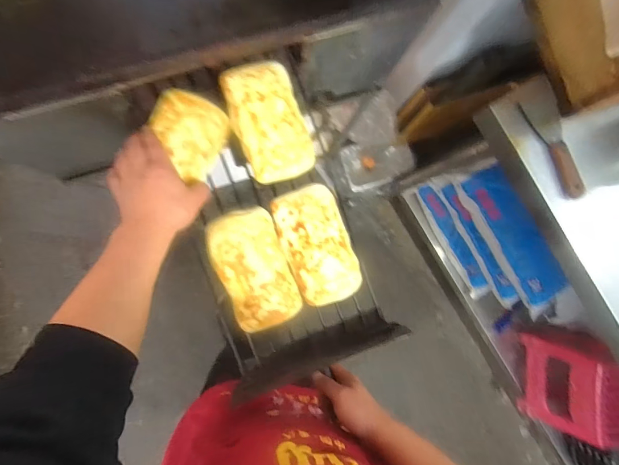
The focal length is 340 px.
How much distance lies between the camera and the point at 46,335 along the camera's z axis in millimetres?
312

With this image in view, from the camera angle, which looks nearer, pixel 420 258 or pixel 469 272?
pixel 469 272

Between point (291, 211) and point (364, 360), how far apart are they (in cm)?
109.0

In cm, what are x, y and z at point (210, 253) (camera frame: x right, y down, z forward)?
(-13.9, 2.9, 48.5)

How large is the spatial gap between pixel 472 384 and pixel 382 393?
15.67 inches

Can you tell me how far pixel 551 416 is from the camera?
1.149 meters

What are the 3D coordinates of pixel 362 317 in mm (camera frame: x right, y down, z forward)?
(85, 135, 549)

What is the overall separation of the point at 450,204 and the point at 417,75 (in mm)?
385

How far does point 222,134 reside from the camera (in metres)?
0.492

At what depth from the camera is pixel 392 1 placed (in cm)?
47.7

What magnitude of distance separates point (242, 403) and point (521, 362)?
1.196 metres

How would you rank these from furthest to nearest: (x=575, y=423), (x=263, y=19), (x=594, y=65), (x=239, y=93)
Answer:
1. (x=575, y=423)
2. (x=594, y=65)
3. (x=239, y=93)
4. (x=263, y=19)

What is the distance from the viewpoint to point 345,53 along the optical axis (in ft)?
1.810

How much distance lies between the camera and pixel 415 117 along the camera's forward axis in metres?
1.028

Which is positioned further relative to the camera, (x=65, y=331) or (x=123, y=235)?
(x=123, y=235)

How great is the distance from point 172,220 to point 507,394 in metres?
1.614

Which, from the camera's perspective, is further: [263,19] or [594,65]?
[594,65]

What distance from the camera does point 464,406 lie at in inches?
56.86

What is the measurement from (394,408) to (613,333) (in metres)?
0.932

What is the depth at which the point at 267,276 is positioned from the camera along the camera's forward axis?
0.490 meters

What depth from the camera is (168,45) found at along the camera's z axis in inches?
16.51

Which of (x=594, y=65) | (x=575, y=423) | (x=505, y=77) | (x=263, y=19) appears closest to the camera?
(x=263, y=19)

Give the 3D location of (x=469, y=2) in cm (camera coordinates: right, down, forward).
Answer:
(32.4, -46.4, 69.7)
